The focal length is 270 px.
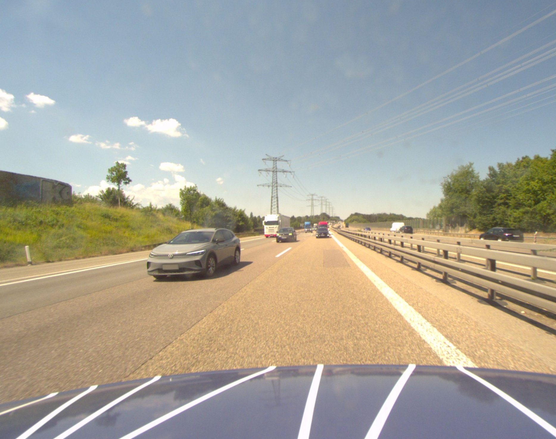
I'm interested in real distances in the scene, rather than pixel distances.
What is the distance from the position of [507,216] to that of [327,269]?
41887 millimetres

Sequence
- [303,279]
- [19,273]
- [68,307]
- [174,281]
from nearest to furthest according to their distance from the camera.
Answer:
[68,307] → [303,279] → [174,281] → [19,273]

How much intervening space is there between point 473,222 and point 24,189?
202ft

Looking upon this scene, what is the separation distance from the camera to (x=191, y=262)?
10.6 metres

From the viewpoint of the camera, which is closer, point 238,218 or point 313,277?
point 313,277

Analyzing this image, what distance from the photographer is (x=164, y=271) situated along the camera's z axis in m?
8.73

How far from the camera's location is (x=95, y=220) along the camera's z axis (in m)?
29.1

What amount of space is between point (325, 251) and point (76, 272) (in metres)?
12.4

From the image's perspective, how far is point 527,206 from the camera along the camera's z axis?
3229 cm

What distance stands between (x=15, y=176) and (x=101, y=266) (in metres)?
17.4

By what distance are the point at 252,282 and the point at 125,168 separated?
116 ft

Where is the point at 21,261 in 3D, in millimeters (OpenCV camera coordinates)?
(-15038, 2593, 18985)

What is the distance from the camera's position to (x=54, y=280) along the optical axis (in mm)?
11371

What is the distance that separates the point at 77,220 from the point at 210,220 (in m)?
29.5

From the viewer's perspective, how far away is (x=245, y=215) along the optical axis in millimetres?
64073

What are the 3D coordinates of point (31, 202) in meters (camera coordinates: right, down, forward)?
(-19.65, -1.31, 25.89)

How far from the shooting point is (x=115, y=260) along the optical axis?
18.3m

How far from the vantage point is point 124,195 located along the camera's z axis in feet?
138

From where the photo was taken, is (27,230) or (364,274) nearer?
(364,274)

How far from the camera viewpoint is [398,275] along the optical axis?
27.1 ft

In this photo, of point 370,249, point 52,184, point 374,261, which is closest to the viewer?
point 374,261

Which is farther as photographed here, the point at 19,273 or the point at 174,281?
the point at 19,273

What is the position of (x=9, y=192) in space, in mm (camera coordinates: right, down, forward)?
(-20907, -2032, 25569)
